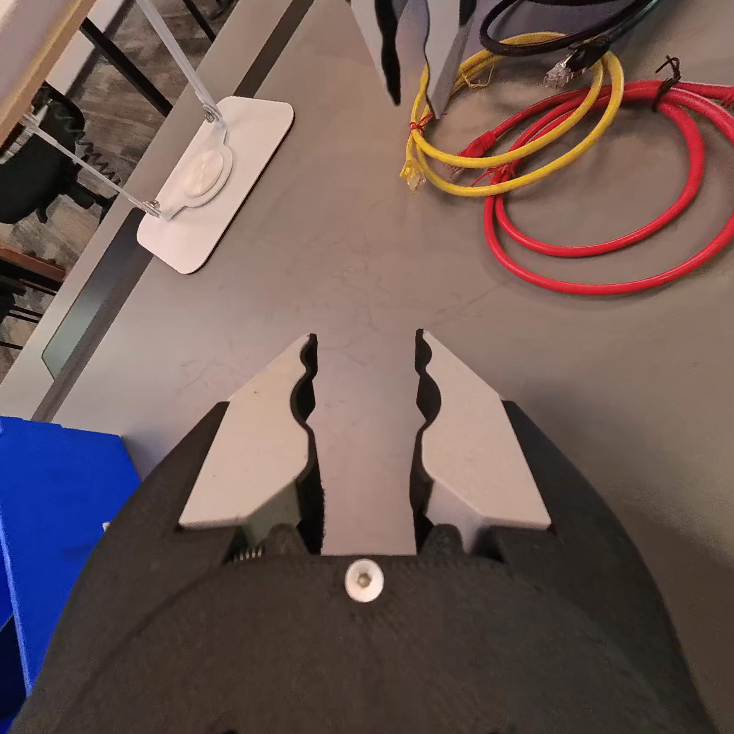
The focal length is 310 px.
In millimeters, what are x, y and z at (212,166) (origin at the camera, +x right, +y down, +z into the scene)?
(-183, -237, 365)

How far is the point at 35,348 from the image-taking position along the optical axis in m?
0.457

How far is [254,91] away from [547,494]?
20.91 inches

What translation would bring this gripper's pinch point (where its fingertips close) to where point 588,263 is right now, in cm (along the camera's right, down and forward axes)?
(13.4, -4.7, 3.5)

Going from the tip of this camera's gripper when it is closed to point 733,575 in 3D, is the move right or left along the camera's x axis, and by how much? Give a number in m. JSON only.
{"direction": "right", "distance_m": 0.158}

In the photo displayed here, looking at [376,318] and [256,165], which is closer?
[376,318]

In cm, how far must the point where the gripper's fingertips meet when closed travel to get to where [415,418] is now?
8.0

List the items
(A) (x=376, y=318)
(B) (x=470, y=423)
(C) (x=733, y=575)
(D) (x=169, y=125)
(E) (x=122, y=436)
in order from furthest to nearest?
(D) (x=169, y=125), (E) (x=122, y=436), (A) (x=376, y=318), (C) (x=733, y=575), (B) (x=470, y=423)

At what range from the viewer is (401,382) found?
0.708ft

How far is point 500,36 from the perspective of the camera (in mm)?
257

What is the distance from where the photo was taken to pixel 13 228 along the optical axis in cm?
270.1

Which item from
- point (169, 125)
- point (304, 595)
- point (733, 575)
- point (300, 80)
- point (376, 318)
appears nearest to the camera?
point (304, 595)

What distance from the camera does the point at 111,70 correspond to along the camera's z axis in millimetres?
2760

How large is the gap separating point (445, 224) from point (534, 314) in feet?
0.317

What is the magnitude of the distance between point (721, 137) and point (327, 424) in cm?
29.5

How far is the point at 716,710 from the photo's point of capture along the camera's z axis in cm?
12.5

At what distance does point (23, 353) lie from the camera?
18.44 inches

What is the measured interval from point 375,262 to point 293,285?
0.080 metres

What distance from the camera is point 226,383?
284 mm

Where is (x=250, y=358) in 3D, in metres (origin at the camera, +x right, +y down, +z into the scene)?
(-0.106, -0.008, 0.279)

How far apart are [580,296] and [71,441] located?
16.30 inches

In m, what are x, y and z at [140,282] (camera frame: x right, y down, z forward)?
(-0.284, -0.106, 0.386)

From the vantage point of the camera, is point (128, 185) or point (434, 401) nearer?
point (434, 401)

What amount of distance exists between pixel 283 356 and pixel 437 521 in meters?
0.074

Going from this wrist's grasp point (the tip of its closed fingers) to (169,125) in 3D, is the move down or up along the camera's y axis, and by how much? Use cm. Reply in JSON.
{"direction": "up", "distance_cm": 34.8}

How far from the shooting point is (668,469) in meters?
0.150

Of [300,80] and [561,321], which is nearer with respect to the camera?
[561,321]
